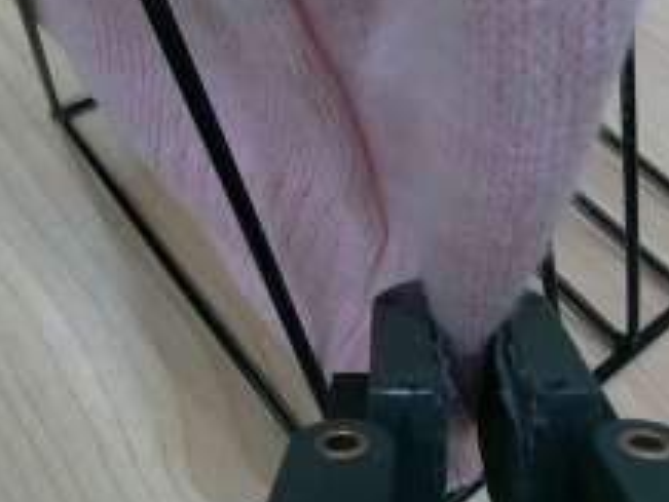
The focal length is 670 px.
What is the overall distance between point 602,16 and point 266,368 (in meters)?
0.15

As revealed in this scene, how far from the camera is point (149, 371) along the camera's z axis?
195 mm

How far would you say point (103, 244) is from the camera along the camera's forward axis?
0.723 feet

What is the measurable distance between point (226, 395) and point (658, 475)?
14.5 centimetres

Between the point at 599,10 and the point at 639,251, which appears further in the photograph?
the point at 639,251

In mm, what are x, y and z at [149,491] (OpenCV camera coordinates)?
(-48, 62, 175)

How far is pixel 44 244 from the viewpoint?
22.1 centimetres

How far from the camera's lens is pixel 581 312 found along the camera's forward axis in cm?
20.1

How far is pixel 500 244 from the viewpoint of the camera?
79 mm

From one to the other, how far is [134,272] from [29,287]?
0.03m

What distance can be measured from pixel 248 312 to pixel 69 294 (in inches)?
2.14

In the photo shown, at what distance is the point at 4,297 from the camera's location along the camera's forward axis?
0.21m

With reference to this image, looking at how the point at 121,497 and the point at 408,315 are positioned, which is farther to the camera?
the point at 121,497

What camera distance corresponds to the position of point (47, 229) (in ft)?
0.74

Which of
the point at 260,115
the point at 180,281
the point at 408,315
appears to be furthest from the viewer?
the point at 180,281

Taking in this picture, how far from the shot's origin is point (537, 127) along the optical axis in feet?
0.23

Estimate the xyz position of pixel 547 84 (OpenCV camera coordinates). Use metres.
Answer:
(0.021, -0.017, 0.066)
